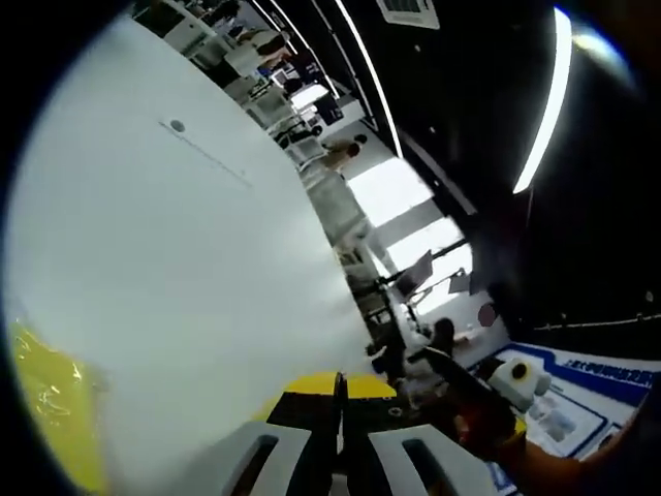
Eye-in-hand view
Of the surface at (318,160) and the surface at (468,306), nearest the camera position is the surface at (318,160).
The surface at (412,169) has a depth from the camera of 17 ft.
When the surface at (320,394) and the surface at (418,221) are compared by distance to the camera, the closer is the surface at (320,394).
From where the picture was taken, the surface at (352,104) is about 16 ft away.
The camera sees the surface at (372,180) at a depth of 18 ft.
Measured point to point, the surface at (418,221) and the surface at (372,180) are 6 ft apart.
